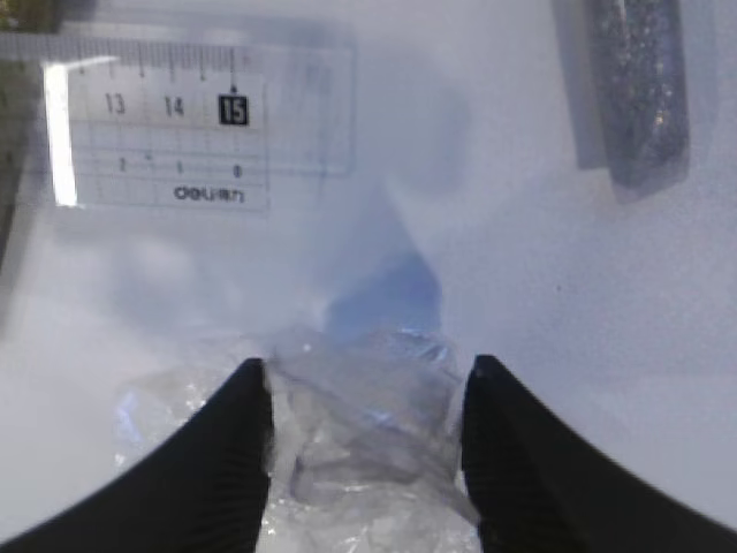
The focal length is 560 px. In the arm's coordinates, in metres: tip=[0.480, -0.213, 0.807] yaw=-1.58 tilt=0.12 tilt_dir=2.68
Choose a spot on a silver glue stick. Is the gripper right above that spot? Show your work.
Silver glue stick: pixel (639, 93)
Where the gripper would land: (365, 373)
Offset right in the picture: about 0.046 m
Offset up in the picture: about 0.057 m
Picture right, in the arm's axes = (cos(yaw), sin(yaw)) = (cos(-1.58), sin(-1.58)) = (-0.009, -1.000)
Picture up, in the arm's axes = (-sin(yaw), cos(yaw)) = (1.000, -0.009)
Move = offset right * picture right + offset up * picture up = 0.046 * (-0.009, -1.000) + 0.057 * (1.000, -0.009) = (0.057, -0.047) m
Target = tip + move = (0.480, -0.213) + (0.057, -0.047) = (0.537, -0.260) m
Distance to move = sqrt(0.057^2 + (-0.047)^2) = 0.074 m
Lined up (within 0.02 m)? 0.074 >= 0.02, so no
